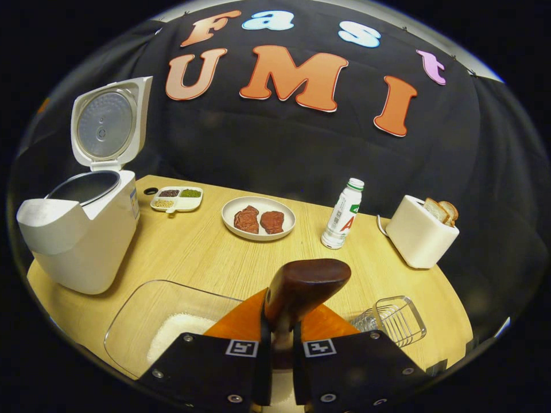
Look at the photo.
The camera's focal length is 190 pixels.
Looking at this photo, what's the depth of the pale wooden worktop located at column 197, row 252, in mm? 367
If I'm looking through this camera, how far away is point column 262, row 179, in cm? 75.0
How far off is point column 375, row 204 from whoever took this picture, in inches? 29.0
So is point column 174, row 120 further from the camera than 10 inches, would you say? Yes.
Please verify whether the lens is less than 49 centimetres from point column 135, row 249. Yes.
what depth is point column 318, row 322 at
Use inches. 3.5
